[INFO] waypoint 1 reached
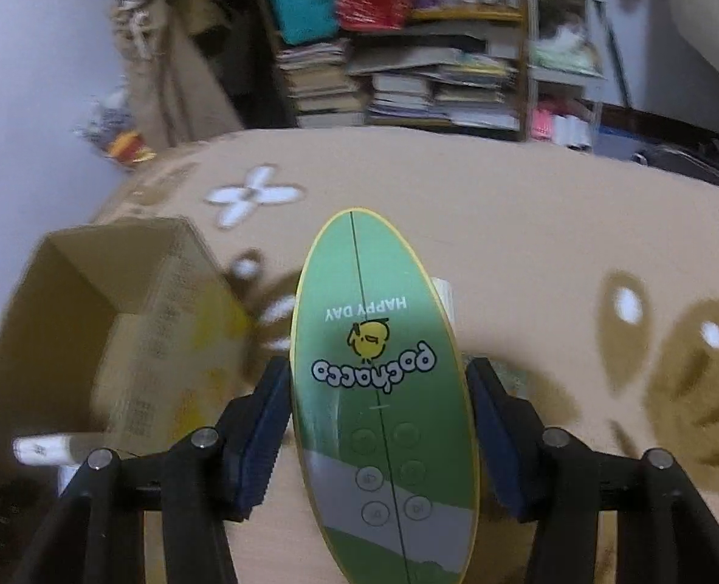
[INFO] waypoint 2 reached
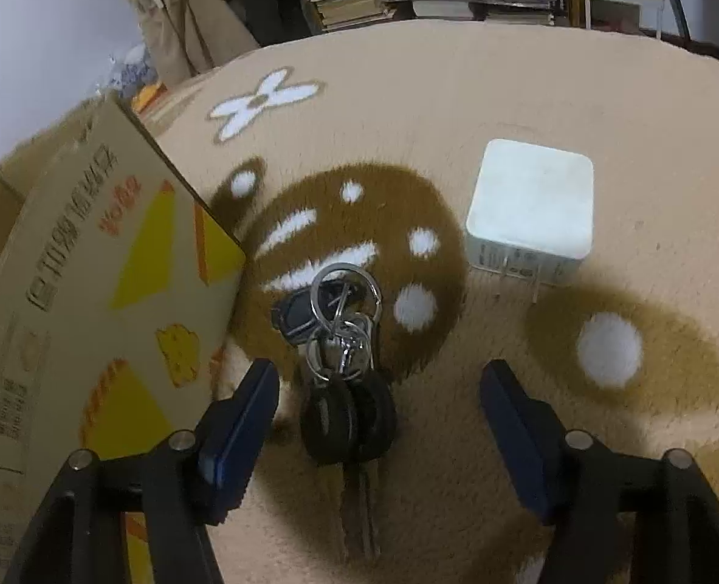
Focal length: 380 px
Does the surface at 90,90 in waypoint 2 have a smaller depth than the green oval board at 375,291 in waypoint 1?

no

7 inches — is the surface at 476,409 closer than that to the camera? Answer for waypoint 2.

yes

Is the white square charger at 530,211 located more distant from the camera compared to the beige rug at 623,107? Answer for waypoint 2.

no

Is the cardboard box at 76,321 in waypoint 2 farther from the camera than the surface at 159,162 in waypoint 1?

no

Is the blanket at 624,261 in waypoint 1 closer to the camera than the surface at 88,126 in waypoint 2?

no

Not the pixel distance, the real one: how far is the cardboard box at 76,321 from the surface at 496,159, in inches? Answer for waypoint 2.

about 6.1 inches

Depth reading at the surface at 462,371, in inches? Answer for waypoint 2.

about 4.9 inches

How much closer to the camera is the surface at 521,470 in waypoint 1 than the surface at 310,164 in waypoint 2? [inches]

5.0 inches

